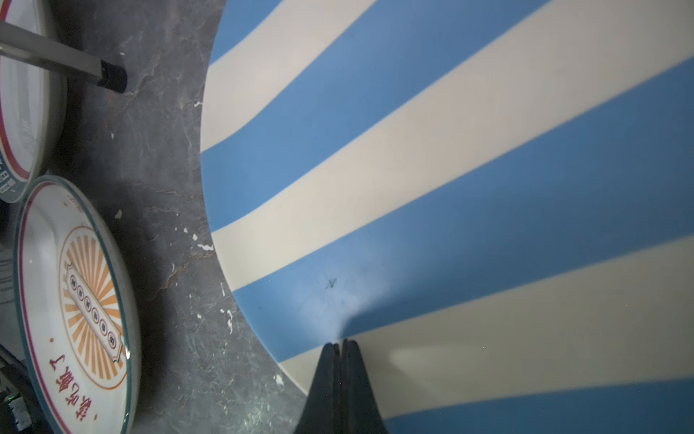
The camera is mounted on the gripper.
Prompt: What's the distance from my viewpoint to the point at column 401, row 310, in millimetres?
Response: 86 mm.

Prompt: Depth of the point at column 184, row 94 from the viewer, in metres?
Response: 0.138 m.

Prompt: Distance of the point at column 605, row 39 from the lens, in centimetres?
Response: 6.1 cm.

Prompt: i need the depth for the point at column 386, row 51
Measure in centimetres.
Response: 8.3 cm.

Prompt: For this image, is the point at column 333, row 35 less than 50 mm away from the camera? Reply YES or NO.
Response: NO.

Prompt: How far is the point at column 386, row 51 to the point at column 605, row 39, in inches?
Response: 2.2 in.

